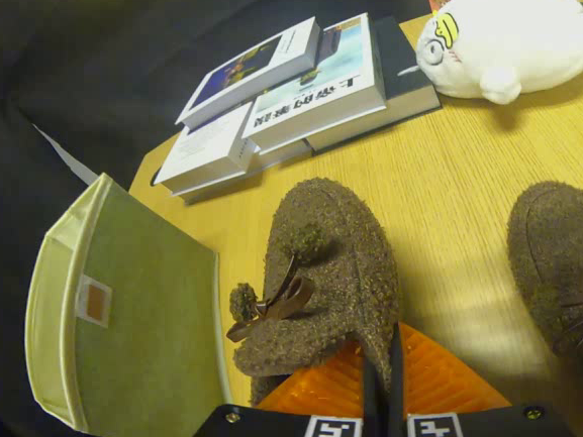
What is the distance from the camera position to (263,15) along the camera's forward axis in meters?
0.557

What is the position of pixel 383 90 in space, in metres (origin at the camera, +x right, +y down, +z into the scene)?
(0.090, -0.154, 0.312)

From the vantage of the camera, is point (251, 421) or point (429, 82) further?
point (429, 82)

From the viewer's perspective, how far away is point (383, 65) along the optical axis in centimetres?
34.9

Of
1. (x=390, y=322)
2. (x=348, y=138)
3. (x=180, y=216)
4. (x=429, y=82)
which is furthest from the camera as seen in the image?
(x=180, y=216)

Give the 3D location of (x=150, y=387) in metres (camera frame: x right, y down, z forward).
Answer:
(-0.126, 0.152, 0.216)

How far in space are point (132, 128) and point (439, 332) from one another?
2.977ft

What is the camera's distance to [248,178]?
0.436 m

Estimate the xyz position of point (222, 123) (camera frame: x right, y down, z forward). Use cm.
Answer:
(-9.8, -14.2, 42.5)

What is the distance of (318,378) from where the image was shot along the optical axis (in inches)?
3.97

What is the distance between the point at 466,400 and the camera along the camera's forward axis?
73 millimetres

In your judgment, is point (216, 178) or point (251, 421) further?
point (216, 178)

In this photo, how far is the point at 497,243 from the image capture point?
0.695 feet

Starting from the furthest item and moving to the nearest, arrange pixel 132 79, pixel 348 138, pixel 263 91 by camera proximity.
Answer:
pixel 132 79, pixel 263 91, pixel 348 138

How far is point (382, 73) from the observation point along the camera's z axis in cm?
33.5

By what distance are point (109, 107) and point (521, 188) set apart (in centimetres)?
93.6

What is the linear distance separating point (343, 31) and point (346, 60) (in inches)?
4.58

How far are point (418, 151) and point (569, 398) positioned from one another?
28.0 cm

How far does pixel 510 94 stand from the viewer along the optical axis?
0.704ft

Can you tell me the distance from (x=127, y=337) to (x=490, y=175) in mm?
339

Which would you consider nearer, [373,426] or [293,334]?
[373,426]

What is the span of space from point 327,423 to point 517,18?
1.109 feet

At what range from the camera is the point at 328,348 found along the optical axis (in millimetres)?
113
